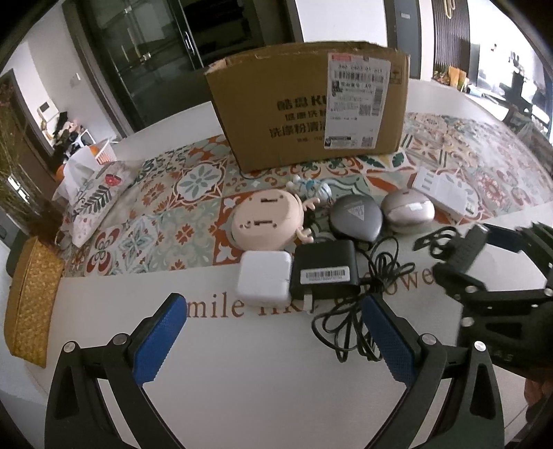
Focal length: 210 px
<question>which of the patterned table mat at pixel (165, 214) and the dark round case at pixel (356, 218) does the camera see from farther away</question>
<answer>patterned table mat</answer>
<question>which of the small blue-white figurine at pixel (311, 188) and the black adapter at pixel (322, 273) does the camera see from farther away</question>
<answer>small blue-white figurine</answer>
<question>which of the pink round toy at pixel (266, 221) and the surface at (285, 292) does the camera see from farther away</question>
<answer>pink round toy at pixel (266, 221)</answer>
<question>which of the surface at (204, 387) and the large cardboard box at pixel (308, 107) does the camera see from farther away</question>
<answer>large cardboard box at pixel (308, 107)</answer>
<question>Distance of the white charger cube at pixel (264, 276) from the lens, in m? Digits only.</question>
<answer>0.169</answer>
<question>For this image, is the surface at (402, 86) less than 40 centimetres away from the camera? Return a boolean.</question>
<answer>true</answer>
